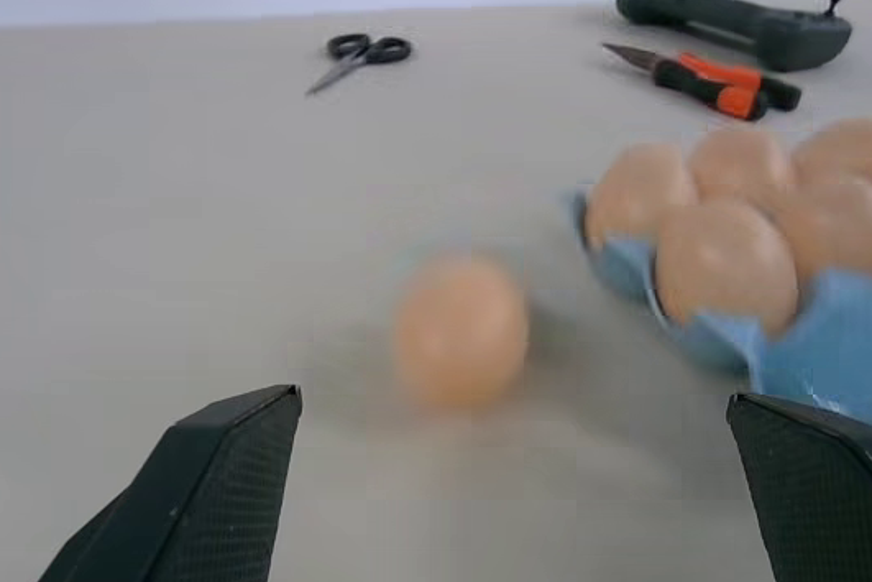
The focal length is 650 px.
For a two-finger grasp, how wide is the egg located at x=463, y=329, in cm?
3.7 cm
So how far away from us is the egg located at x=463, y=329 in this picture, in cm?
17.3 cm
